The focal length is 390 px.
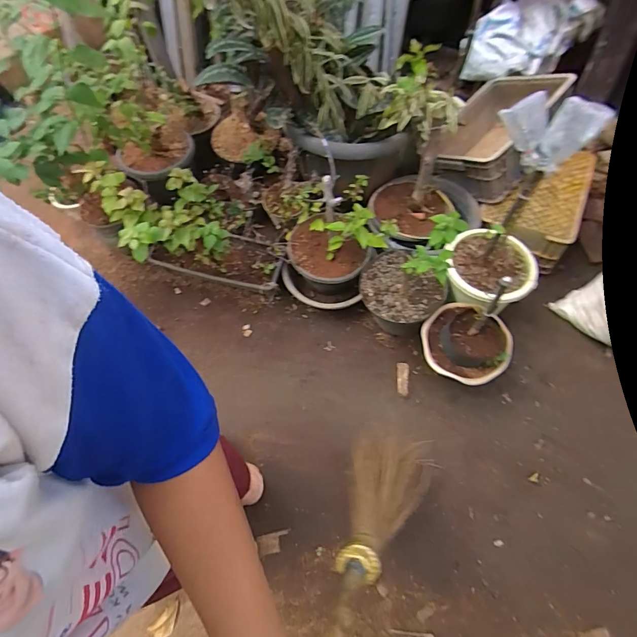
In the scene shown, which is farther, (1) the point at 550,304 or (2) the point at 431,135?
(1) the point at 550,304

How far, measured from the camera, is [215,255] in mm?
1253

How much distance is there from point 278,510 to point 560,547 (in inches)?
31.77

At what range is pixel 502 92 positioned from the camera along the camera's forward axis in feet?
4.78

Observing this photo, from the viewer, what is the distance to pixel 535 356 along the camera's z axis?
4.376 feet

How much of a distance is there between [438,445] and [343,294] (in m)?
0.58

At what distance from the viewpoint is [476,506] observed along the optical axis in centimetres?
116.1

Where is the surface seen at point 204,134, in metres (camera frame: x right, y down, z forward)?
(-0.480, -0.777, 1.647)

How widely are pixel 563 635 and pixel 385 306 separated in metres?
0.99

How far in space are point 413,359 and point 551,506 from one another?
58.1 centimetres

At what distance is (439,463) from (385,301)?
0.53 meters

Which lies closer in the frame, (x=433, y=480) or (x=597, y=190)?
(x=433, y=480)

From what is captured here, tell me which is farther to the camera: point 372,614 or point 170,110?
point 170,110

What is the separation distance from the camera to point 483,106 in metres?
1.50

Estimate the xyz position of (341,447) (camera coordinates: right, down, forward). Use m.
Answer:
(0.071, 0.405, 1.229)

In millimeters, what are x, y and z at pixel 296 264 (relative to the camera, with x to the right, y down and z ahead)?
(-75, -181, 1325)

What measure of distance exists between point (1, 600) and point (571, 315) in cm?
154.1

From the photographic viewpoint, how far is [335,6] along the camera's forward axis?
114.5cm

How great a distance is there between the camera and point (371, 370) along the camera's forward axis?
53.27 inches

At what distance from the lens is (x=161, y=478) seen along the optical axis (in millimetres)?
292

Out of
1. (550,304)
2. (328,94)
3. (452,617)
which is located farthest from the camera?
(550,304)

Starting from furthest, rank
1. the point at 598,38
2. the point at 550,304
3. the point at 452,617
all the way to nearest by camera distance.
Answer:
the point at 598,38 > the point at 550,304 > the point at 452,617

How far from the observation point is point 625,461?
3.755ft
